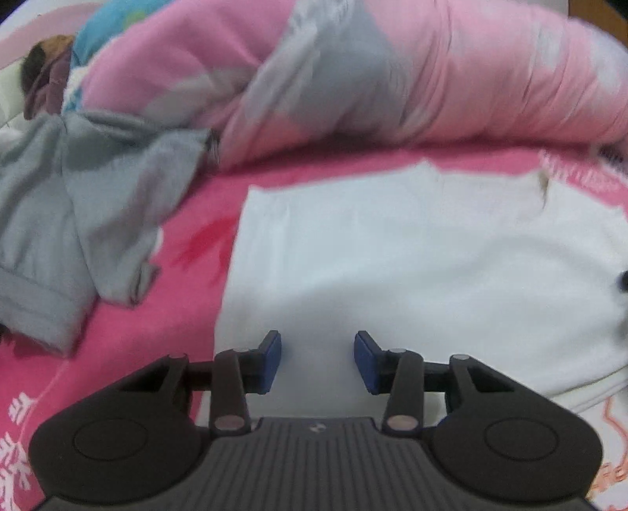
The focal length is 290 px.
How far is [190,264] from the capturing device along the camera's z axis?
9.28 inches

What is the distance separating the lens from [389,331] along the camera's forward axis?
159 millimetres

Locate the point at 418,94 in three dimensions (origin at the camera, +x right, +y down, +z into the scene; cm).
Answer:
(10.5, -18.8, 24.5)

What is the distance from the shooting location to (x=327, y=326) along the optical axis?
0.550ft

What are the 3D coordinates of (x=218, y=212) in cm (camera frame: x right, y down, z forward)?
(-9.6, -6.6, 27.6)

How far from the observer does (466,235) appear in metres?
0.195

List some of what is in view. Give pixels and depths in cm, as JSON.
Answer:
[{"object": "white garment", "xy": [412, 255], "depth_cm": 19.2}, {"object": "crumpled grey garment", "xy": [78, 216], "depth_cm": 20.9}, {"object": "pink bedsheet", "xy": [117, 353], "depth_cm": 18.4}]

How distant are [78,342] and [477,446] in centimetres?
28.2

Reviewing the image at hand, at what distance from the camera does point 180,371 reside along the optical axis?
84 millimetres

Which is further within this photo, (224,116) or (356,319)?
(224,116)

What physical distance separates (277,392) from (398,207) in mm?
165

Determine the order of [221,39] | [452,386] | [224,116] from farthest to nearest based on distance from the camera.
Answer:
[224,116]
[221,39]
[452,386]

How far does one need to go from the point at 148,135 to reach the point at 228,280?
220mm

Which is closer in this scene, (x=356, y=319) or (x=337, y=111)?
(x=356, y=319)

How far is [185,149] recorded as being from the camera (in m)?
0.272

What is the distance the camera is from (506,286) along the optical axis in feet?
0.530

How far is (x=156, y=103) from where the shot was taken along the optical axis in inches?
9.59

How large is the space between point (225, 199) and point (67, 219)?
168 millimetres
